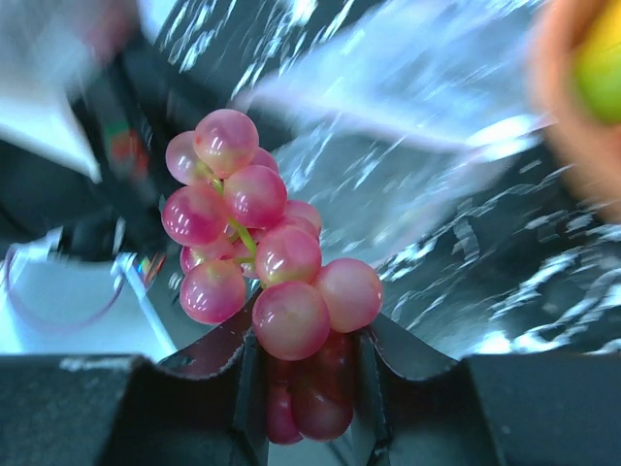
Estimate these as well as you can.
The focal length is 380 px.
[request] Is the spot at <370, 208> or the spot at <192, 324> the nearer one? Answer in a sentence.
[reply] Between the spot at <370, 208> and the spot at <192, 324>, the one more in the foreground is the spot at <370, 208>.
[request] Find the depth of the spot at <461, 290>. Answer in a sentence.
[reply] The z-distance from the camera to the spot at <461, 290> is 34.4 centimeters.
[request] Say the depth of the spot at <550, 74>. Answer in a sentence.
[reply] The distance between the lens and the spot at <550, 74> is 17.2 centimeters.
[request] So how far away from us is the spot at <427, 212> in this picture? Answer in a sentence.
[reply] From the viewpoint of this photo, the spot at <427, 212> is 36.5 centimeters away.
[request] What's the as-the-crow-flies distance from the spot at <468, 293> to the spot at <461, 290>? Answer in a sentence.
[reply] The real-world distance between the spot at <468, 293> and the spot at <461, 290> is approximately 0.6 centimeters.
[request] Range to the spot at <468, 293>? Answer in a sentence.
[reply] From the viewpoint of this photo, the spot at <468, 293> is 34.0 centimeters away.
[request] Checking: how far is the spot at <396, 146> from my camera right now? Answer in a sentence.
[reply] The range from the camera to the spot at <396, 146> is 38.6 centimeters.
